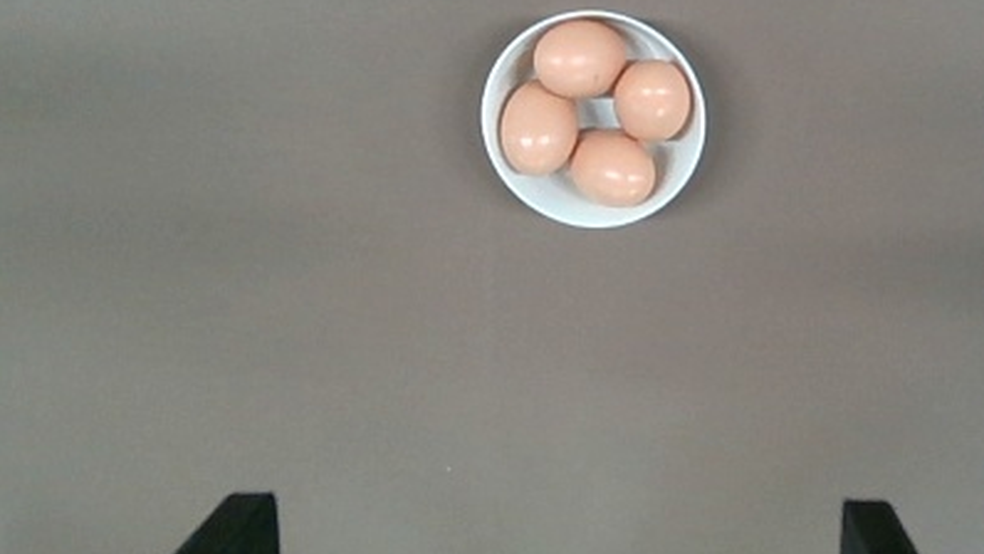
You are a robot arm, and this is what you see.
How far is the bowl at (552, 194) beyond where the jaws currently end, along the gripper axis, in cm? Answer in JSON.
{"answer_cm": 37.5}
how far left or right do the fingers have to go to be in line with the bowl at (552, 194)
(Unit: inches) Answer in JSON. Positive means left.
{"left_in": 1.2}
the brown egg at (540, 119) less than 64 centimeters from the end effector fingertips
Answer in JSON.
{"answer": true}
